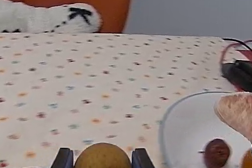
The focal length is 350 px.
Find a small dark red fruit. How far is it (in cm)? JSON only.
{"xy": [217, 153], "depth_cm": 29.0}
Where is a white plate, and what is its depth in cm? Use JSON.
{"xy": [184, 131], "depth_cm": 31.0}
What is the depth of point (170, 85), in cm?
43.0
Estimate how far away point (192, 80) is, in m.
0.451
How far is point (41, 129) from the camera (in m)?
0.310
